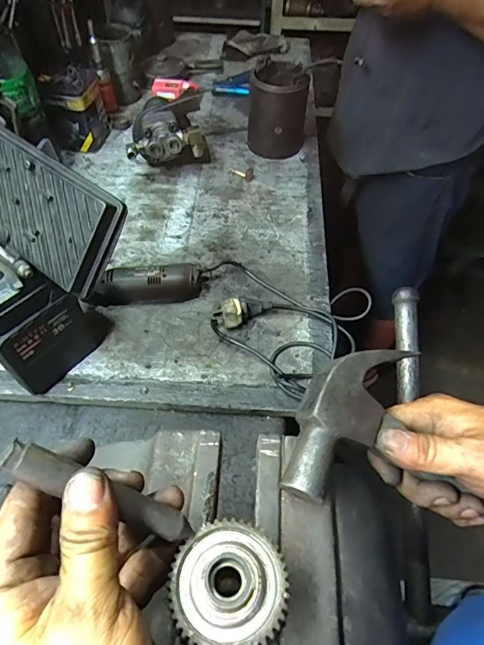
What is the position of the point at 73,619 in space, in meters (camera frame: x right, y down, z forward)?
(-0.067, 0.118, 0.176)

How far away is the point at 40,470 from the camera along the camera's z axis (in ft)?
0.67

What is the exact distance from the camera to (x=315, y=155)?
0.92 m

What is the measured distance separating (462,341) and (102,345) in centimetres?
145.3

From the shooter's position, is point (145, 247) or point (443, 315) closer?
point (145, 247)

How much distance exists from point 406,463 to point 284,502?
82 mm

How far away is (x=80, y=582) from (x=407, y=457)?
20.0 cm

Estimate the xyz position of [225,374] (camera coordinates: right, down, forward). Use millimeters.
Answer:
(-23, 72, 613)

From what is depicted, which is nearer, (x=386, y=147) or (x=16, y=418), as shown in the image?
(x=16, y=418)

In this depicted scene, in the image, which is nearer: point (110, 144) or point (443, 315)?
point (110, 144)

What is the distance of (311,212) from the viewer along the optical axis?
81.7 centimetres

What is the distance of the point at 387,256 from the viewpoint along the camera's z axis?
3.540 feet

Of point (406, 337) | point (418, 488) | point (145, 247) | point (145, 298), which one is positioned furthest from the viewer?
point (145, 247)

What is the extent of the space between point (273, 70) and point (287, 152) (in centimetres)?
15.5

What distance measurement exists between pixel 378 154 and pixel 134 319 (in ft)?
1.99

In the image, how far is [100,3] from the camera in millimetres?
1119

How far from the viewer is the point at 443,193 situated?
0.94 m

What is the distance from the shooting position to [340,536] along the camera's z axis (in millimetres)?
279

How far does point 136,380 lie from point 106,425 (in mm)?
71

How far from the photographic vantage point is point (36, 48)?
0.83m

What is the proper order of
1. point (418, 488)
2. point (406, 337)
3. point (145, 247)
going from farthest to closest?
1. point (145, 247)
2. point (406, 337)
3. point (418, 488)

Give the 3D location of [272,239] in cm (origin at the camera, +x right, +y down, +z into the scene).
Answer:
(5.2, -14.4, 77.3)

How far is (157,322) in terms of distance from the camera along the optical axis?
665 mm
